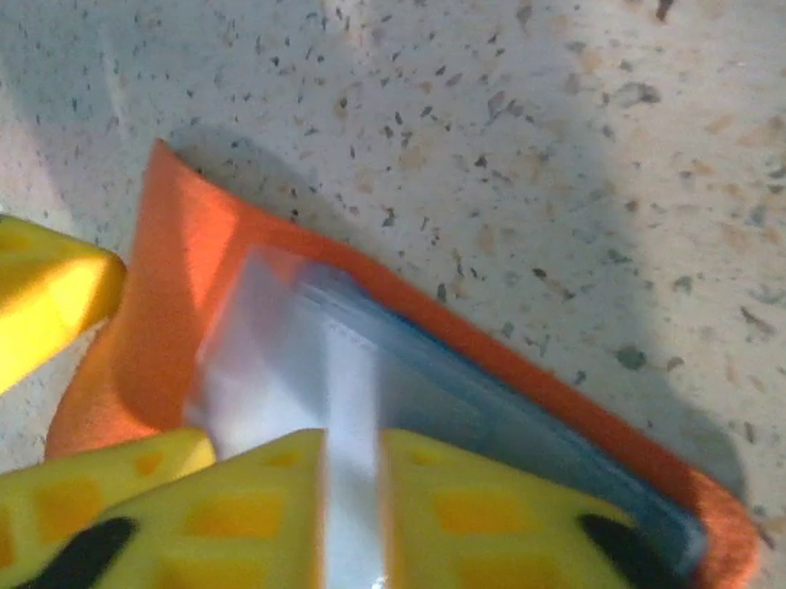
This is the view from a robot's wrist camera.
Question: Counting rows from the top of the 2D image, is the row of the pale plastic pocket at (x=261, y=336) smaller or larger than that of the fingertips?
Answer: Smaller.

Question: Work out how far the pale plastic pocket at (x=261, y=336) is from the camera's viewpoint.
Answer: About 4.6 in.

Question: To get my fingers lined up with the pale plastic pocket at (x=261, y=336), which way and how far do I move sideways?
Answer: Left by 0.7 in.

